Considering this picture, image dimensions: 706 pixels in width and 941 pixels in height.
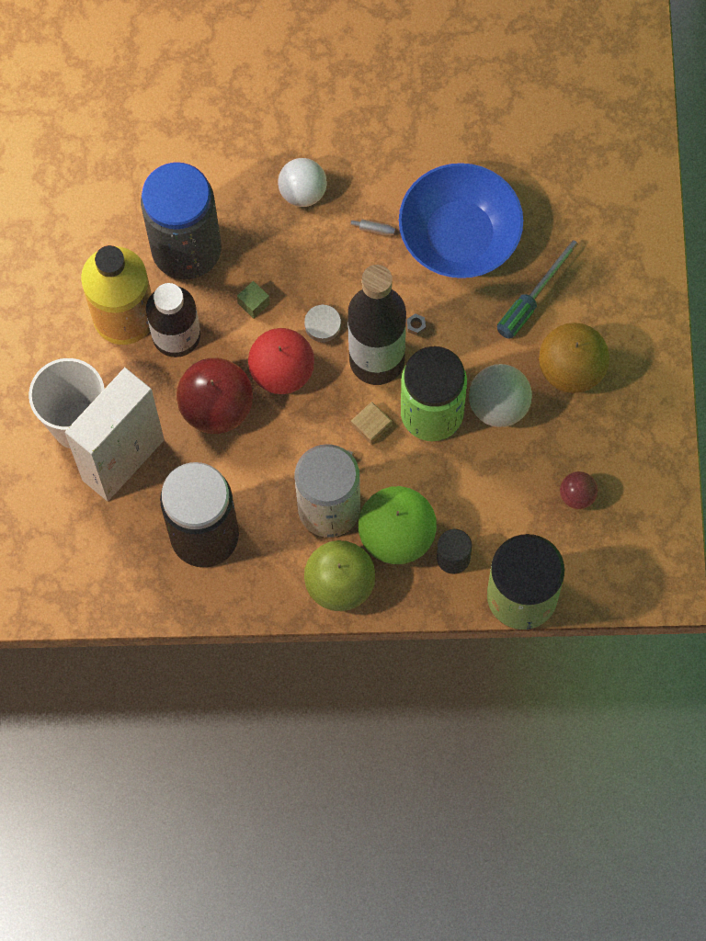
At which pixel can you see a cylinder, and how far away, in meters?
(454, 551), 2.624 meters

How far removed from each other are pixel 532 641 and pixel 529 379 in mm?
644

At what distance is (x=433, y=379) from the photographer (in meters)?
2.60

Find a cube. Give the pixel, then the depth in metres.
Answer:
[253, 300], 2.738 metres

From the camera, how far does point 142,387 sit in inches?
100.81

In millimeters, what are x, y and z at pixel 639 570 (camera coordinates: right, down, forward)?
(300, 105, 2668)

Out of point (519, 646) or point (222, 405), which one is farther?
point (519, 646)

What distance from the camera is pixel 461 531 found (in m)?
2.63

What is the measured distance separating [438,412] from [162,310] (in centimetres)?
30.8

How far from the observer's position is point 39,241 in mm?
2788

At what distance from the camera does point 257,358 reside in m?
2.68

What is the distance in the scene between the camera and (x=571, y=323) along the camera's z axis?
270.1 cm

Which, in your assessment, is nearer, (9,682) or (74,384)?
(74,384)

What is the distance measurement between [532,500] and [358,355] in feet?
0.79

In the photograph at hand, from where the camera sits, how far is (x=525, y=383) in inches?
105.31

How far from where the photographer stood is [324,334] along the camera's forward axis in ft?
8.99

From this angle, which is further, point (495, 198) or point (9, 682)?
point (9, 682)

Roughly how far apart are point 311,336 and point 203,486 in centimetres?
27.9

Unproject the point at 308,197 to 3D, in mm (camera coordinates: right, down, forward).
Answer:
(-48, -297, 2759)
